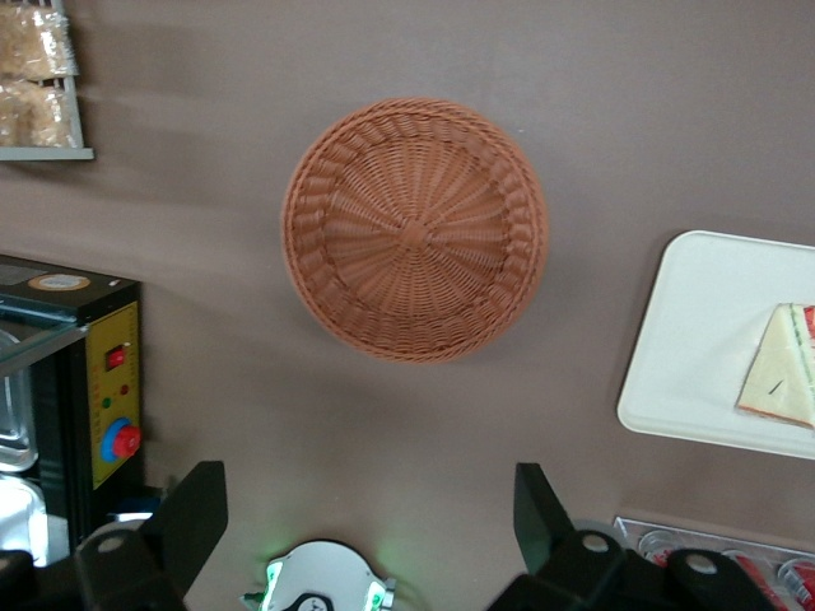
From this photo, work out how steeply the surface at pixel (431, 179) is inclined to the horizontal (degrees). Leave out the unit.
2
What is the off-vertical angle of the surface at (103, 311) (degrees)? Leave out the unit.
1
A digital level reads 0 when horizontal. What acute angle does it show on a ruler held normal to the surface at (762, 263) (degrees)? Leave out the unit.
90
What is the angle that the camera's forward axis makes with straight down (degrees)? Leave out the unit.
18
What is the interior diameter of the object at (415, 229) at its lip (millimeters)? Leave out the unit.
274
